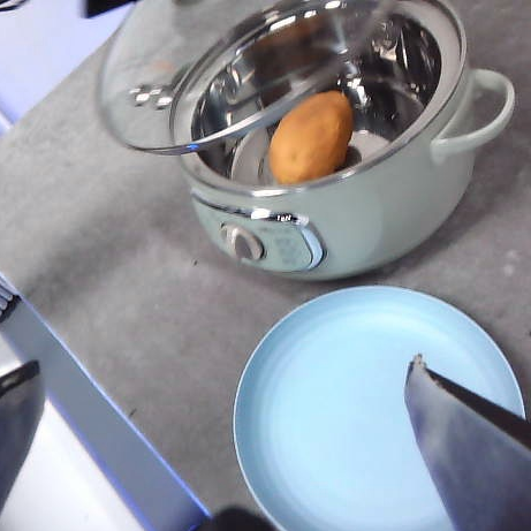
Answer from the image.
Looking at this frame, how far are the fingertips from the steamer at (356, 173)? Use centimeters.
The steamer at (356, 173) is 24.7 cm away.

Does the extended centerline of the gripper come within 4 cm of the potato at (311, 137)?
No

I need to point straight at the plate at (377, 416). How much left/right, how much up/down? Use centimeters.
11.1 cm right and 16.4 cm down in the end effector's frame.

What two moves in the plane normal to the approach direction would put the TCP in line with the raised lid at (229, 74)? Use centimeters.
Move 0.4 cm right and 7.1 cm up to align with the raised lid at (229, 74).

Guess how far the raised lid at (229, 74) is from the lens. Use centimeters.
About 49.0 cm from the camera.

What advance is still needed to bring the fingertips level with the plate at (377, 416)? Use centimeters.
Roughly 20.5 cm.

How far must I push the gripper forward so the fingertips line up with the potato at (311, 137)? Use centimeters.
Around 31.9 cm to go.

